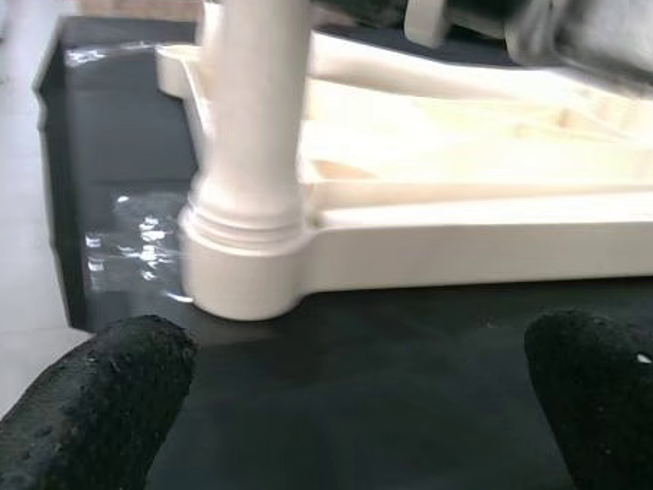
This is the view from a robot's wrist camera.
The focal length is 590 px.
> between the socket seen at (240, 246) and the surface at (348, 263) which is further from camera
the surface at (348, 263)
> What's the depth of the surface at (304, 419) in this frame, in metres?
about 0.237 metres
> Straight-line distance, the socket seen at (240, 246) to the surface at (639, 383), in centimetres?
about 19.7 centimetres
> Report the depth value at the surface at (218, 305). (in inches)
about 10.7 inches
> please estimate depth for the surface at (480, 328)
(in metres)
about 0.308 metres
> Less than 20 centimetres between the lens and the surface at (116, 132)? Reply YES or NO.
NO
